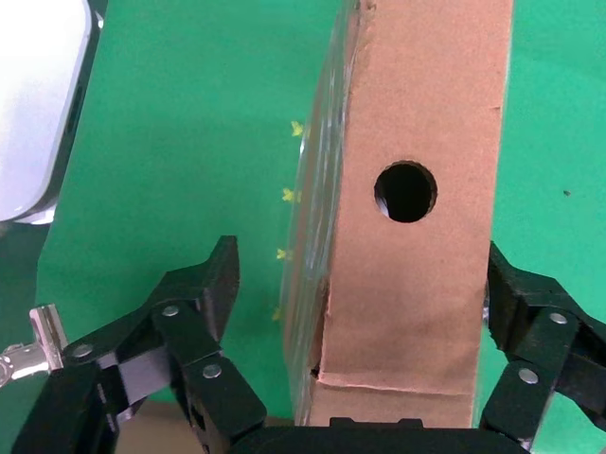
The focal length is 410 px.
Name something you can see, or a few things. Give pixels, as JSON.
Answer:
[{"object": "box", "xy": [411, 142]}]

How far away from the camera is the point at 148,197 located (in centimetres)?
39.5

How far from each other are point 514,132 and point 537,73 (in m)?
0.064

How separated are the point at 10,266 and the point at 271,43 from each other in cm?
32.2

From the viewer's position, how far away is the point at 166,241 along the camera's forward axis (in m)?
0.391

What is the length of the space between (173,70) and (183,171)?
98 mm

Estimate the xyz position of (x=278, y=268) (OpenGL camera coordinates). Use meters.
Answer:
(-0.022, -0.038, -0.387)

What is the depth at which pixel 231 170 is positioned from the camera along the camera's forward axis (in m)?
0.395

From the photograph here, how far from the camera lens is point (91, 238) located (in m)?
0.392

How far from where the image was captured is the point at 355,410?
0.117m

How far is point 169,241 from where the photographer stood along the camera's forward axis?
0.391 metres

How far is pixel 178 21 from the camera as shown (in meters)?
0.404

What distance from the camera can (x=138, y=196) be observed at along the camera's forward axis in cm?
39.6

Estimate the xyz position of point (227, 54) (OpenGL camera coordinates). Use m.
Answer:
(-0.071, 0.165, -0.400)

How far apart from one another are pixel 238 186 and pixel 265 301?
0.110m
